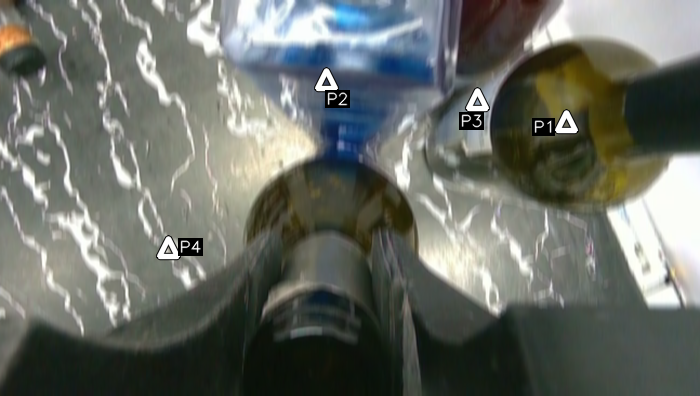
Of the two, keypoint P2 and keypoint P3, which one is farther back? Keypoint P3
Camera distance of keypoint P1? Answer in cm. About 17.5 centimetres
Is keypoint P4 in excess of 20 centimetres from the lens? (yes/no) Yes
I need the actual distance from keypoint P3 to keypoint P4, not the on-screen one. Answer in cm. About 27.3 centimetres
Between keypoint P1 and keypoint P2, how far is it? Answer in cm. About 10.9 centimetres
